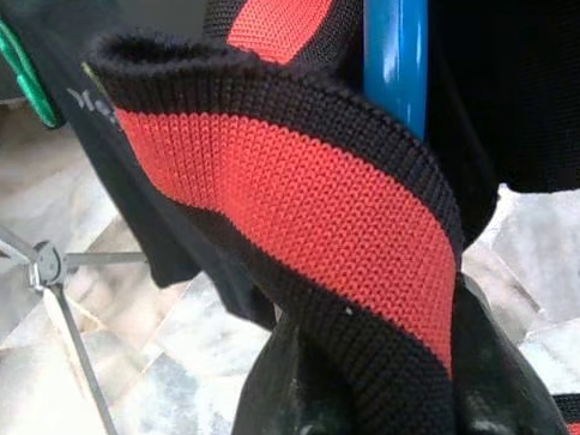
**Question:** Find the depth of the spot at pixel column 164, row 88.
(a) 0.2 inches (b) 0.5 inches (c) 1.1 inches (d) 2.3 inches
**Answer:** d

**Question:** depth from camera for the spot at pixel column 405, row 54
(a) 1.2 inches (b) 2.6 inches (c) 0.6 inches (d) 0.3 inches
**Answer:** b

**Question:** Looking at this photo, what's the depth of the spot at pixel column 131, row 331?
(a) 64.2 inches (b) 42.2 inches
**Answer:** b

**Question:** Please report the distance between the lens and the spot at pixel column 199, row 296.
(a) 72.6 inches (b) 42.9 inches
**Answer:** b

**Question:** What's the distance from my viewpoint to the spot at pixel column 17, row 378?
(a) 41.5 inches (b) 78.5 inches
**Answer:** a

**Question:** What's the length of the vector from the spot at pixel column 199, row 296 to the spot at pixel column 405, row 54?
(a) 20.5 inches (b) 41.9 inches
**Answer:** b

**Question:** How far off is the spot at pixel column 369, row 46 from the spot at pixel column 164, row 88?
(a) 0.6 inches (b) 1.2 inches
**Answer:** b

